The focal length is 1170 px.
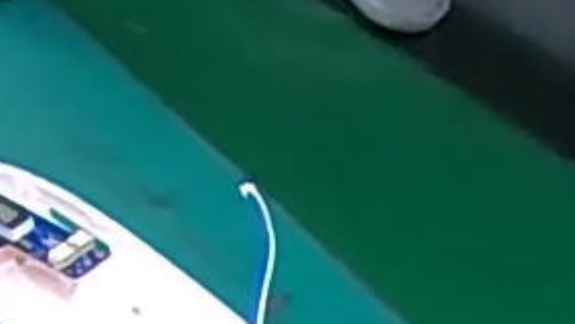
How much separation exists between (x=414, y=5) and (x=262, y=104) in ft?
0.54

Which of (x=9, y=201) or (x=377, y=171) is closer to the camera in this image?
(x=9, y=201)

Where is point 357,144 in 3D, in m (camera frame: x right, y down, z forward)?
(0.042, -0.010, 0.699)

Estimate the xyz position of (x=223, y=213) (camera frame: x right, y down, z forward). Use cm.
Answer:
(-2.5, 2.0, 45.6)

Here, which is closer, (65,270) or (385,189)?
(65,270)

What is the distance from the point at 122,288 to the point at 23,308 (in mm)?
33

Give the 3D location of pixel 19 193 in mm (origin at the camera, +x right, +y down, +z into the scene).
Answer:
(-84, 10, 370)

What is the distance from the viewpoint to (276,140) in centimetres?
72.6

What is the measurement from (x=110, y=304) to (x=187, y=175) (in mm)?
114

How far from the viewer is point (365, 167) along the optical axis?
699mm

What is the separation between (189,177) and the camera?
45.2 cm

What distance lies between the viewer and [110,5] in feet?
2.59

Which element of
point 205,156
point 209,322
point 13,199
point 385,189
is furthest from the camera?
point 385,189

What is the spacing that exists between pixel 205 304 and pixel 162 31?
458 millimetres

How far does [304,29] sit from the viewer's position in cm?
70.0

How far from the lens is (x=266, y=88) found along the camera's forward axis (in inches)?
28.47

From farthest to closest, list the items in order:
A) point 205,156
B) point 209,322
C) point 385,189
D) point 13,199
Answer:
point 385,189
point 205,156
point 13,199
point 209,322

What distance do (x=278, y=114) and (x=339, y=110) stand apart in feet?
0.16

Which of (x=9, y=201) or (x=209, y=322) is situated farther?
(x=9, y=201)

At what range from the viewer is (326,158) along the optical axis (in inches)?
28.15

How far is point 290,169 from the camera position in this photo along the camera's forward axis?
726mm

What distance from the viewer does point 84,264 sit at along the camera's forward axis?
13.79 inches

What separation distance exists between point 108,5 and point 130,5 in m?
0.01
